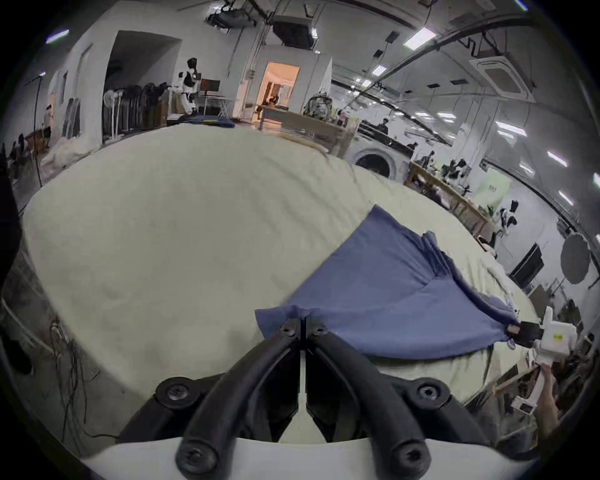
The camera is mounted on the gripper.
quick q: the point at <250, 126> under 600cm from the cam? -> yes
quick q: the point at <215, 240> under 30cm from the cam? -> yes
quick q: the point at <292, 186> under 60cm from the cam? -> yes
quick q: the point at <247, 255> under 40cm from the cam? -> yes
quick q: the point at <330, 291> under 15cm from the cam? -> no
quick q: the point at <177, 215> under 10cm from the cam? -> no
